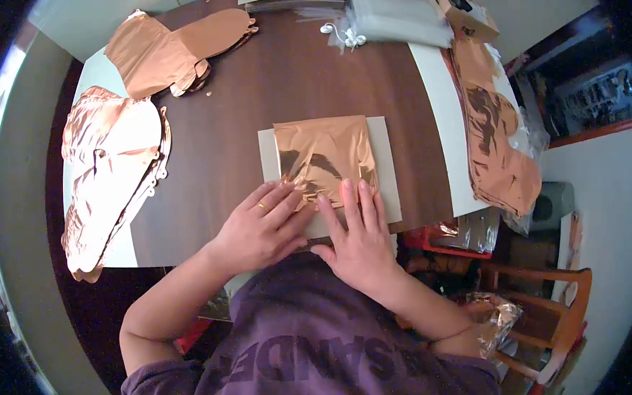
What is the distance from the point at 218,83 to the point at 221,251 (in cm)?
26.3

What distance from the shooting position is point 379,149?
1.029 ft

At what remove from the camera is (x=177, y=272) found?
9.00 inches

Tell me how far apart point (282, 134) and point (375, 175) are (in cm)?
14.5

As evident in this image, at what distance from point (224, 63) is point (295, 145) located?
204 mm

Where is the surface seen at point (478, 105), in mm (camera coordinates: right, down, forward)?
(338, -190, 341)

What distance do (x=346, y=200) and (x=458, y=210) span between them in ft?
0.704

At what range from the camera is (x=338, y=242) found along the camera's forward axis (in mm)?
283

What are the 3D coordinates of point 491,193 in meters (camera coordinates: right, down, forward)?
(0.343, -0.006, 0.335)

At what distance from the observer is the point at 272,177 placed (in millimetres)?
302

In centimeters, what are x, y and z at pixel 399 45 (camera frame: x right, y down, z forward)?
(16.4, -29.7, 33.7)

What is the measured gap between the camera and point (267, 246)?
0.827 feet

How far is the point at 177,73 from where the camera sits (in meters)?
0.282

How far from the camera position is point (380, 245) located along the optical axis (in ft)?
0.887

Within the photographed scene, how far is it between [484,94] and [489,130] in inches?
3.49

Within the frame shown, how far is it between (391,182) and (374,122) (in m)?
0.094

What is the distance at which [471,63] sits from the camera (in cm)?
33.8

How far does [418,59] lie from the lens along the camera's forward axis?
333 mm
